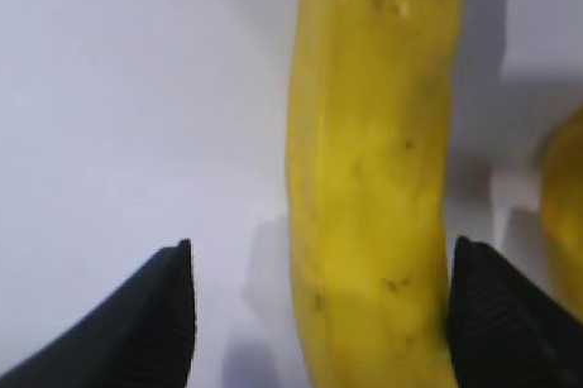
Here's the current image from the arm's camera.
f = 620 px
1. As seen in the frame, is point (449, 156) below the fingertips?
No.
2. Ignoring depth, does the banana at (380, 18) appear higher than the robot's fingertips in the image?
Yes.
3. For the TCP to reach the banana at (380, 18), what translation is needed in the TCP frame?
Right 0.5 inches, up 1.9 inches, forward 0.9 inches.
